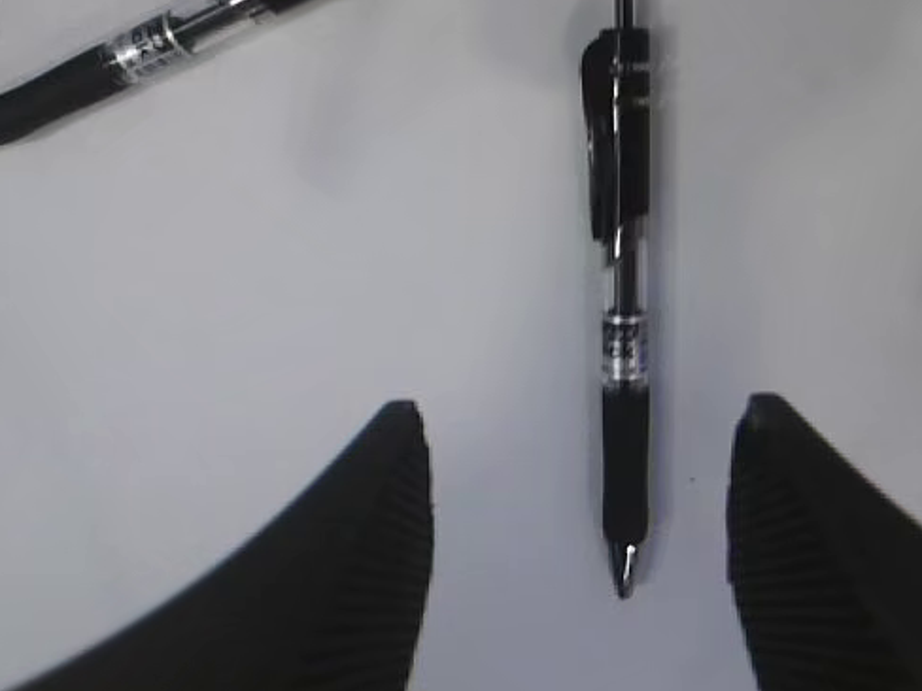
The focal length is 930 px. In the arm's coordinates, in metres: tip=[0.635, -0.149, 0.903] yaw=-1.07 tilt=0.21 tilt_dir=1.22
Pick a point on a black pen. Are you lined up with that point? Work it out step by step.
Black pen: pixel (624, 286)
Where the gripper would land: (624, 230)
Offset right in the image ~ 0.000 m
Offset up in the image ~ -0.013 m
Image right, in the arm's axes = (cos(yaw), sin(yaw)) = (cos(-1.07), sin(-1.07)) = (0.480, -0.877)
Image up, in the arm's axes = (-sin(yaw), cos(yaw)) = (0.877, 0.480)
Move = offset right * image right + offset up * image up = 0.000 * (0.480, -0.877) + (-0.013) * (0.877, 0.480) = (-0.011, -0.006) m
New position = tip + move = (0.635, -0.149) + (-0.011, -0.006) = (0.624, -0.155) m
Length of the move = sqrt((-0.011)**2 + (-0.006)**2) = 0.013 m
Lined up (within 0.02 m)? 0.013 < 0.02, so yes
